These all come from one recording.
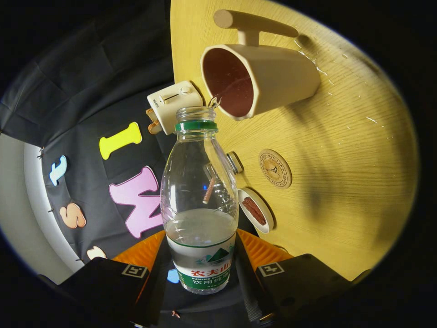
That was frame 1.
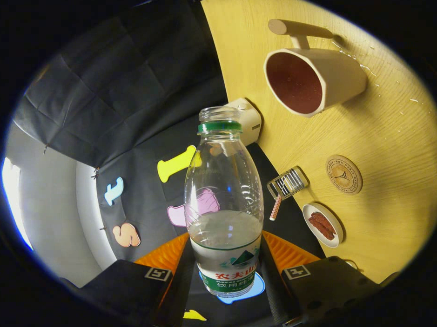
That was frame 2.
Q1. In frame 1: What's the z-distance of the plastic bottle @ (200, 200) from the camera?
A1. ~0.097 m

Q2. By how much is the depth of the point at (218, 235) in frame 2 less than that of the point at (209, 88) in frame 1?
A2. 0.044 m

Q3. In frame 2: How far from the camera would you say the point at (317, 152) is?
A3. ~0.306 m

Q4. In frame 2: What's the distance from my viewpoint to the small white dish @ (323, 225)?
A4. ~0.398 m

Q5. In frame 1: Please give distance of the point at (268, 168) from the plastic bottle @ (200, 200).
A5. ~0.274 m

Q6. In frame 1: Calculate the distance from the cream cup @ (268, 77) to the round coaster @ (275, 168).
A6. ~0.256 m

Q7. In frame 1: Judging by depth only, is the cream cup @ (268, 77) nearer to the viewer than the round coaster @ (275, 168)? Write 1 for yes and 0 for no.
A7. 1

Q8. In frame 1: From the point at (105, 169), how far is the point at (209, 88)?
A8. ~0.818 m

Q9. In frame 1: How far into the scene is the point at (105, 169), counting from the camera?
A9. ~0.662 m

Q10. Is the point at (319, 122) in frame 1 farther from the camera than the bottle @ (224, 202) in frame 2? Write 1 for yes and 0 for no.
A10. 1

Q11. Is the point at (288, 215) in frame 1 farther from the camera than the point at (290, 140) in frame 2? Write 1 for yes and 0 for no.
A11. 0

